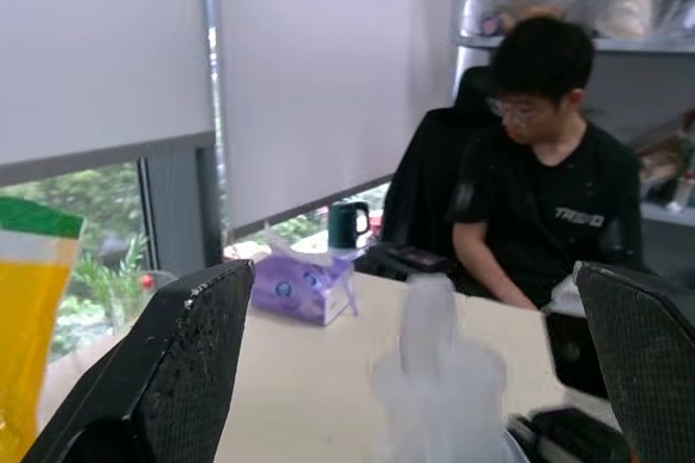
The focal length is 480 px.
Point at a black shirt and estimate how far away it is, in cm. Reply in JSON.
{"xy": [554, 216], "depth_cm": 105.4}
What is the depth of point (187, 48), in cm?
88.3
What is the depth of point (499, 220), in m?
1.12
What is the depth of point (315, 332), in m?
0.60
